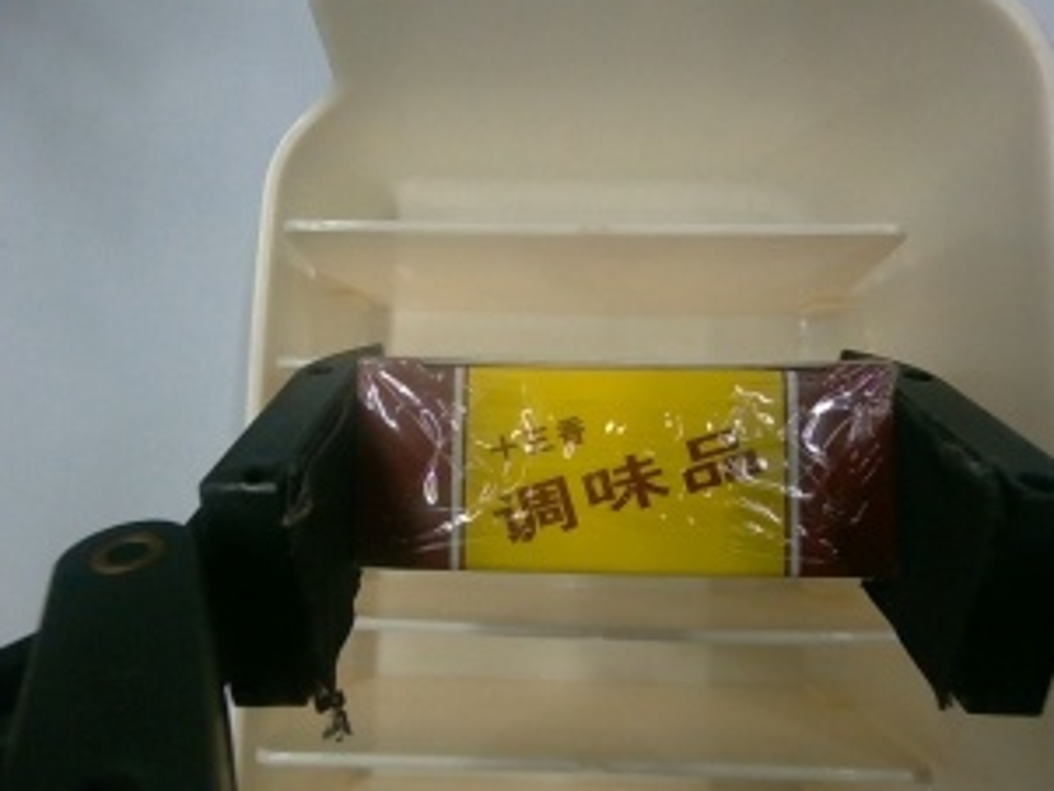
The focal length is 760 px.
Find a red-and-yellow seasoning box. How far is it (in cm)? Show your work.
Pixel: (551, 467)
Edges: (362, 465), (891, 469)
Span in the image = sqrt((891 - 362)^2 + (469 - 465)^2) = 529 px
Physical span ≈ 5.2 cm
Depth = focal length * physical span / span in the image = 760 * 5.2 / 529 = 7.5 cm
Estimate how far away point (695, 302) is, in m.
0.194
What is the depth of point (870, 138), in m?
0.160
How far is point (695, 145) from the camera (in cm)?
18.0
